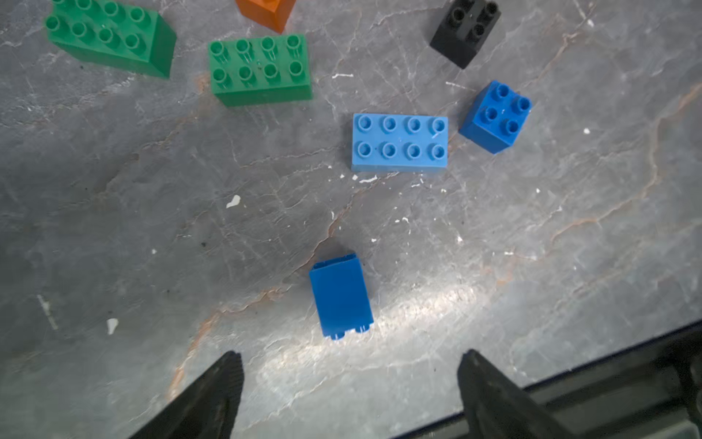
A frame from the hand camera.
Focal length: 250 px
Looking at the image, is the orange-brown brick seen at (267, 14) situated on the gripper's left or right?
For the orange-brown brick seen at (267, 14), it's left.
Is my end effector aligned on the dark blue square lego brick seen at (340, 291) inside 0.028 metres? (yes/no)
Yes
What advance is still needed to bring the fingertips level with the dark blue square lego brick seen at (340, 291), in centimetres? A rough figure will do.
Looks like 5 centimetres.
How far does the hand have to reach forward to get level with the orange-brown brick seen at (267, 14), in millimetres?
143 millimetres more.
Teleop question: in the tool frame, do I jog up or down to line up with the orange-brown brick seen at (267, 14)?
Shift up.
